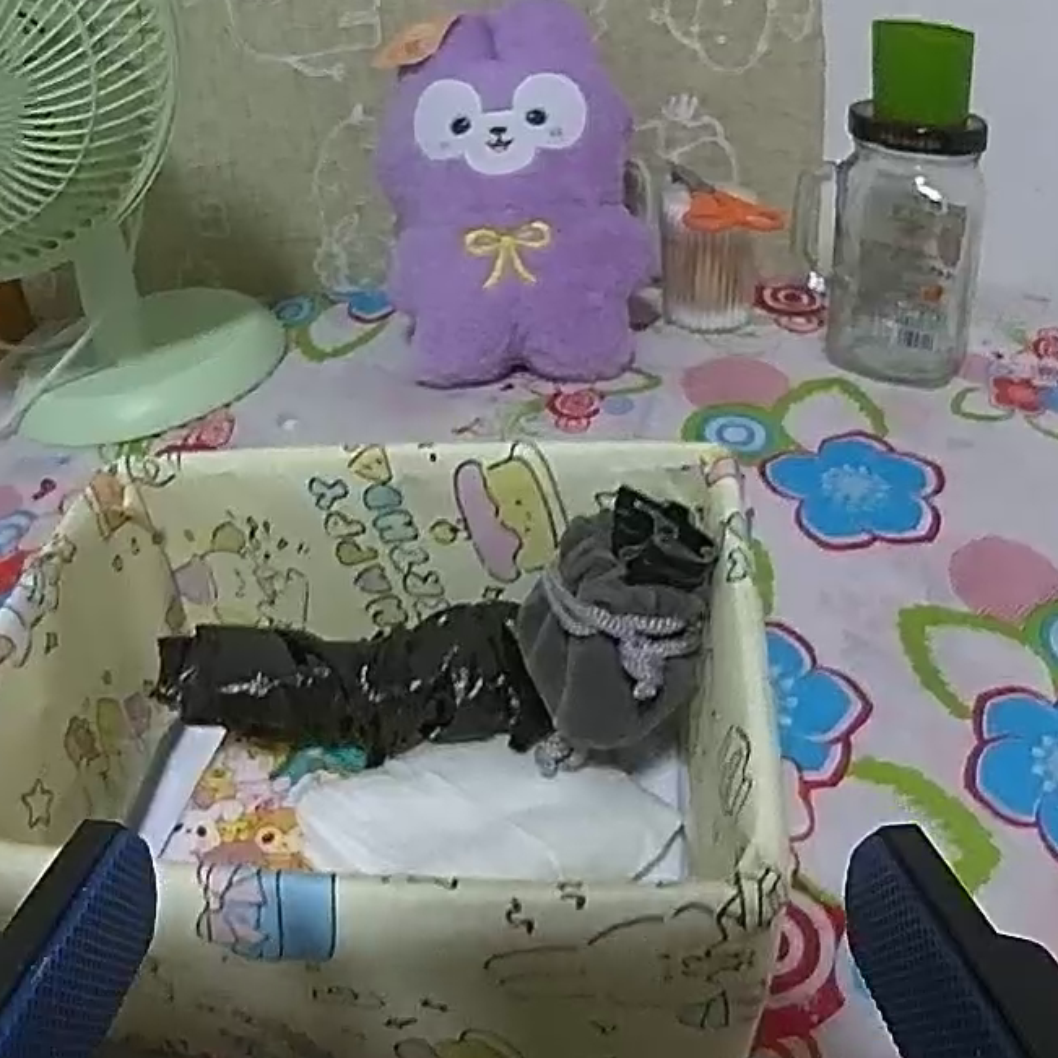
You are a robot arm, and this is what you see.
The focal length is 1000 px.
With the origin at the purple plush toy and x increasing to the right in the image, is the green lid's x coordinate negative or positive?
Positive.
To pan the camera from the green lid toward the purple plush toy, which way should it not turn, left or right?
Right.
